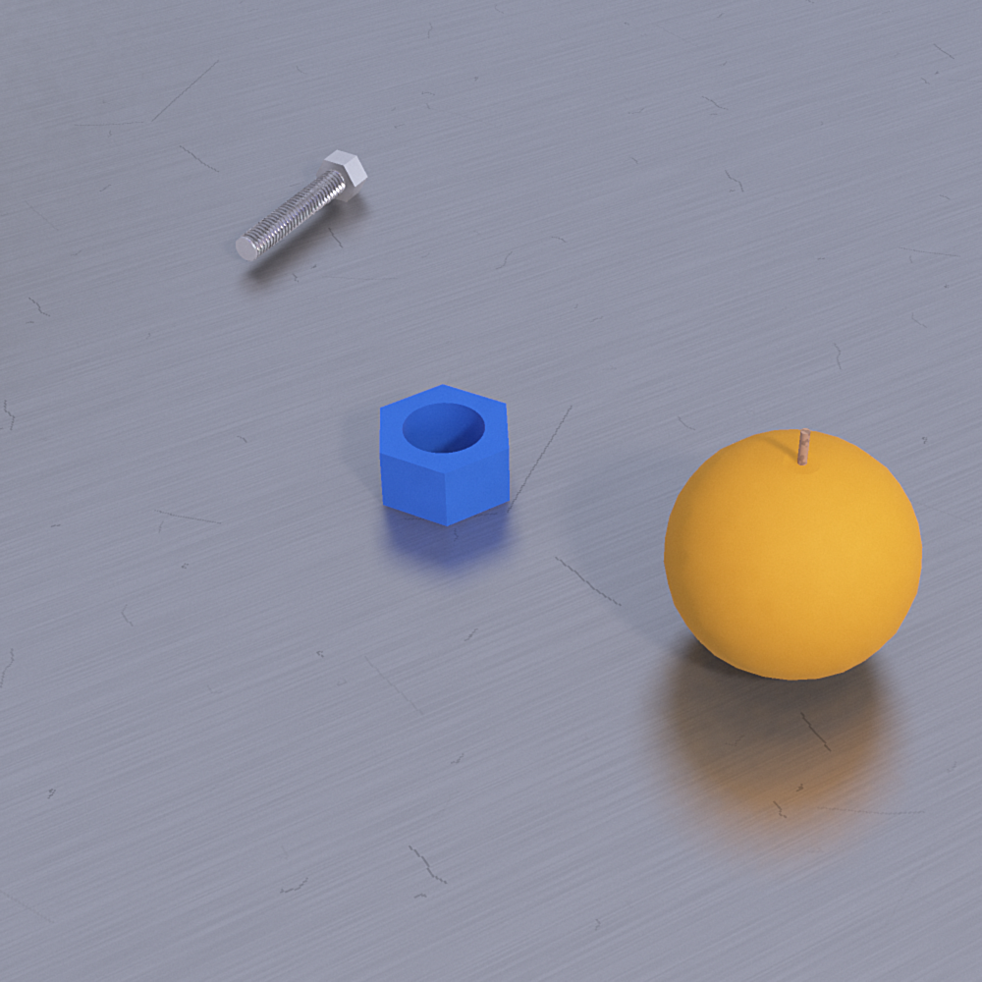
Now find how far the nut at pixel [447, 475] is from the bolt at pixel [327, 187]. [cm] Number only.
18.9
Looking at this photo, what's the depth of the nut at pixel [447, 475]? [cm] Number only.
54.6
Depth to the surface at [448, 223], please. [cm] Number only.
69.2
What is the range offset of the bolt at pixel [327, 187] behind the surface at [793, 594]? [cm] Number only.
22.6
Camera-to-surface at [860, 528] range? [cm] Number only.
46.9
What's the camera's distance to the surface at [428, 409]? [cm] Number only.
57.2
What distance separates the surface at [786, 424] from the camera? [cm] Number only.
59.4
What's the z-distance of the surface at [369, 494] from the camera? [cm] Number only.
57.1
